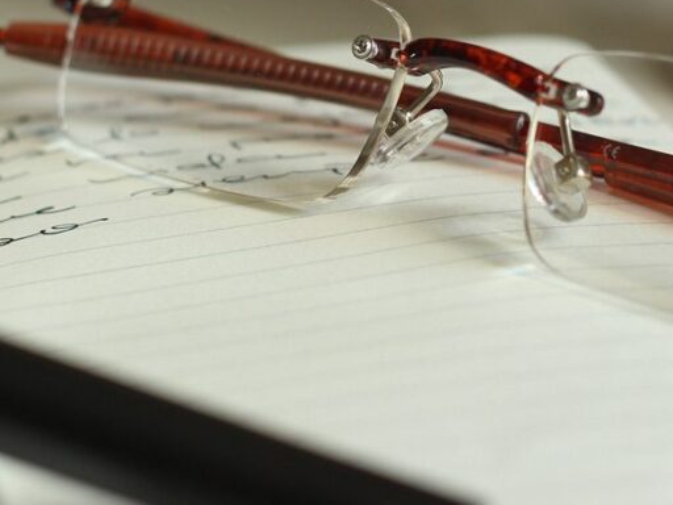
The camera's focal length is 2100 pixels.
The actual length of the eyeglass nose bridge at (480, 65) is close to 3.3 cm.
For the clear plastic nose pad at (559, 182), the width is 0.8 cm.
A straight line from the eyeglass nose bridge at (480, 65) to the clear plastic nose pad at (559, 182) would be 1.9 cm long.
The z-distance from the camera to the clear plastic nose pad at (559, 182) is 26.9 cm.
